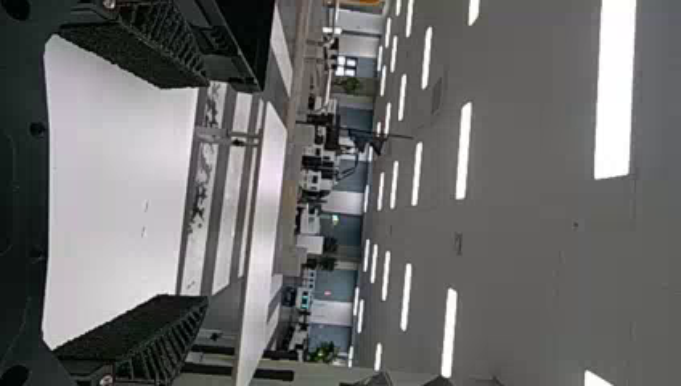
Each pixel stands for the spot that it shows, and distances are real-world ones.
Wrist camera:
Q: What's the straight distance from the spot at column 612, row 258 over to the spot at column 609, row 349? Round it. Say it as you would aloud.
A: Fifty-two centimetres
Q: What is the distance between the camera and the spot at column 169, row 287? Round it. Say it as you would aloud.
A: Sixty-three centimetres
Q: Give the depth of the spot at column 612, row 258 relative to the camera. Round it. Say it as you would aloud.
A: Two hundred one centimetres
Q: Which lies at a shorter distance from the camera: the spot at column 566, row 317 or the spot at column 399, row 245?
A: The spot at column 566, row 317
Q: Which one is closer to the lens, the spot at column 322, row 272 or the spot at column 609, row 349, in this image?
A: The spot at column 609, row 349
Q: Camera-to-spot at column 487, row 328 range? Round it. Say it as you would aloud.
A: Three hundred forty-five centimetres
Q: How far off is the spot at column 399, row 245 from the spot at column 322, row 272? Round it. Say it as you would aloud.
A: Four hundred eighty-seven centimetres
